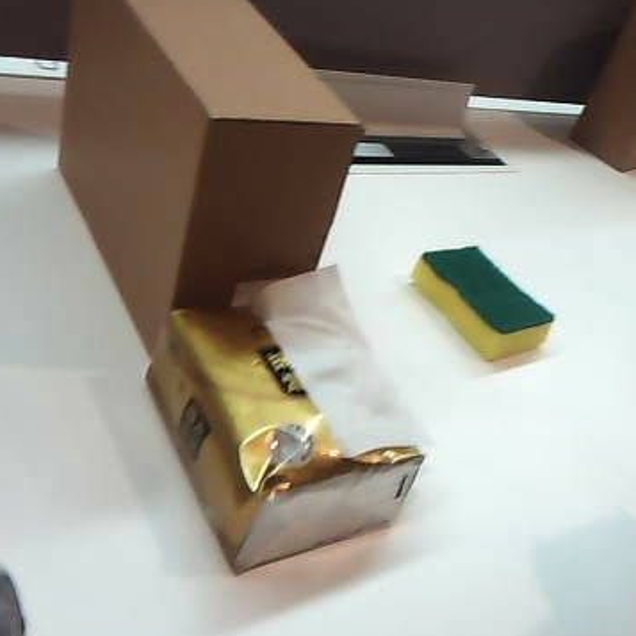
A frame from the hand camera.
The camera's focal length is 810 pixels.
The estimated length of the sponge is 11.0 centimeters.
